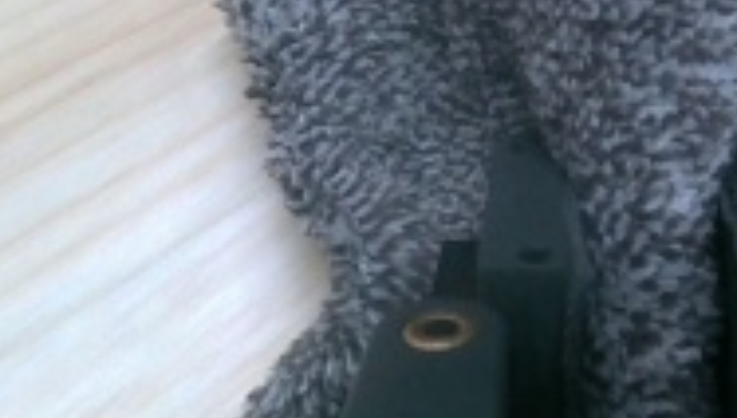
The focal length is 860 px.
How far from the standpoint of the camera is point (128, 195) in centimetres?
12.3

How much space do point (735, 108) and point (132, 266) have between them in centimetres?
8.0

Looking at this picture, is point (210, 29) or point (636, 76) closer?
point (636, 76)

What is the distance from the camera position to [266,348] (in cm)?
11.7

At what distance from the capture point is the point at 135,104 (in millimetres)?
127

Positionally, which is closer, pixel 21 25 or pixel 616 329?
pixel 616 329

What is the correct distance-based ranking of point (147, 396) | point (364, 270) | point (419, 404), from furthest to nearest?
point (147, 396) → point (364, 270) → point (419, 404)

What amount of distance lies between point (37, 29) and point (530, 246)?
87mm

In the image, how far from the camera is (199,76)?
12.8 centimetres

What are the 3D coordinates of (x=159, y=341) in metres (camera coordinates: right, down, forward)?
(-0.025, 0.016, 0.117)

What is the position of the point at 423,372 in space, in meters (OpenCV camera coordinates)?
(0.004, 0.012, 0.065)

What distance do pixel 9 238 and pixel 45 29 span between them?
0.03 metres

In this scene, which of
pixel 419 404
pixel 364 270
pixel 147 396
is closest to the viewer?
pixel 419 404

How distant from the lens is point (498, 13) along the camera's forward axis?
0.275ft

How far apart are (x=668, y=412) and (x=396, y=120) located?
43 millimetres

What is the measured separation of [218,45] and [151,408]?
0.05m

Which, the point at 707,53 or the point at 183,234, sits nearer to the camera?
the point at 707,53

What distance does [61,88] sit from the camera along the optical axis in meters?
0.13

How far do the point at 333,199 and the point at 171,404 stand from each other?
0.04 metres

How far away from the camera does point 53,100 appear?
12.6 cm

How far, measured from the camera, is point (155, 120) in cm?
12.6

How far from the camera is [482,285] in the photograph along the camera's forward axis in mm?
72

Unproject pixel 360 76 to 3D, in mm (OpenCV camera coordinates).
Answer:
(-1, -15, 100)
